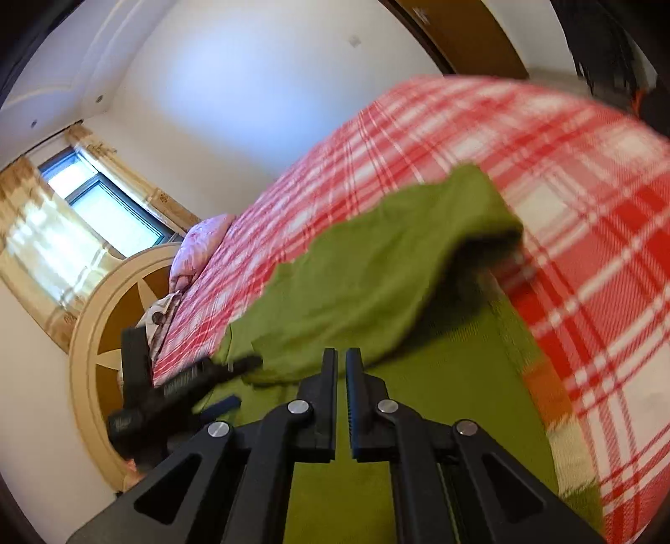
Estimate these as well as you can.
**How far does the camera sit from the surface at (503, 353)?**
12.8cm.

**the depth at the surface at (478, 337)?**
14.6cm.

**Less than 220cm between the lens and the surface at (179, 263)? (Y/N)**
Y.

